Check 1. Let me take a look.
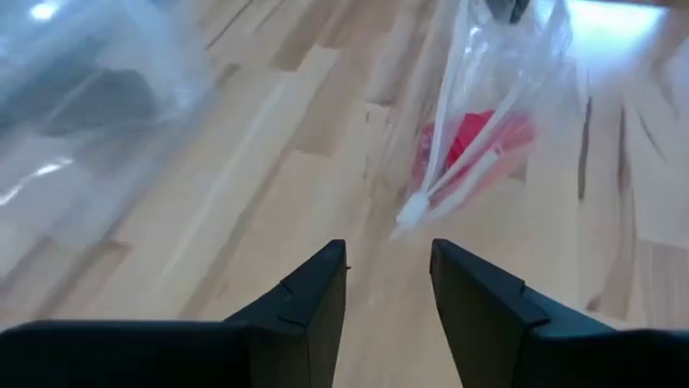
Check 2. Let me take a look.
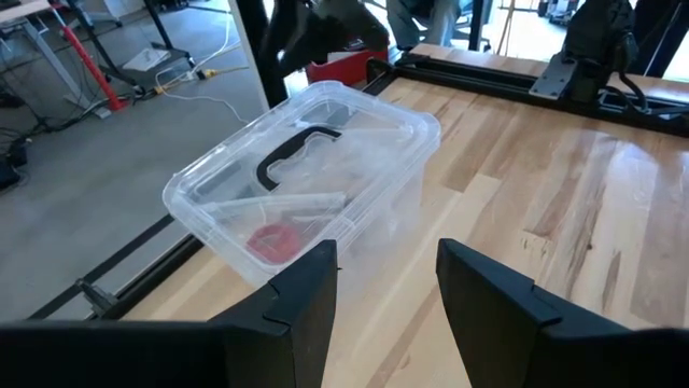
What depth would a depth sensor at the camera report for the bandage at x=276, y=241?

310 mm

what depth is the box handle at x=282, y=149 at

375 mm

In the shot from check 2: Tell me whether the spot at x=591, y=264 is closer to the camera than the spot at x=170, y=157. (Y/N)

Y

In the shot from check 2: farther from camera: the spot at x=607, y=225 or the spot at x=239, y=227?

The spot at x=607, y=225

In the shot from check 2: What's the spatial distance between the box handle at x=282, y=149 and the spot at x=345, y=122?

83 mm

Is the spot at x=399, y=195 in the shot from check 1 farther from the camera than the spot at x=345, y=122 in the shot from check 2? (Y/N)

N

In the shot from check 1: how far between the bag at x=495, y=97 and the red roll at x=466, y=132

62 mm

